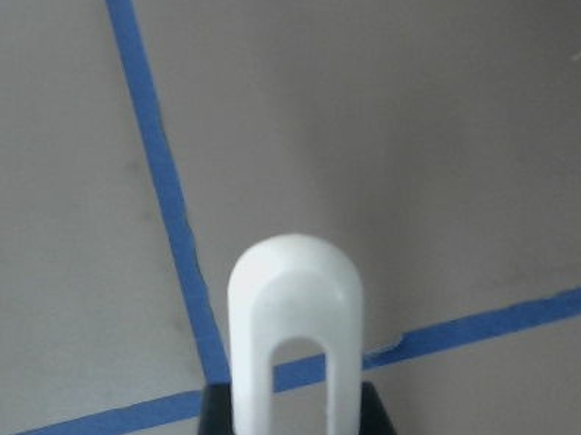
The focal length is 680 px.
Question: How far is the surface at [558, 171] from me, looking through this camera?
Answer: Roughly 26.1 centimeters.

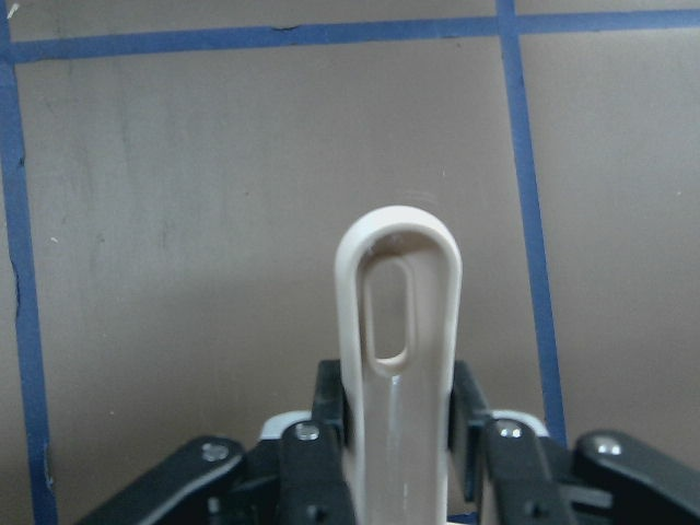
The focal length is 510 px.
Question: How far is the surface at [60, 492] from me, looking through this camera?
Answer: Roughly 22.4 centimeters.

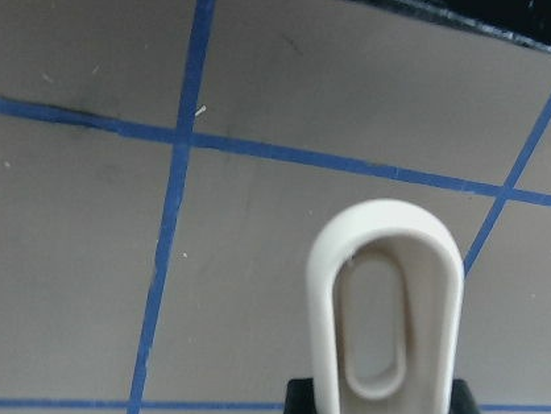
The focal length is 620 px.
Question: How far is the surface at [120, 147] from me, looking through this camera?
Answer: Roughly 38.3 centimeters.

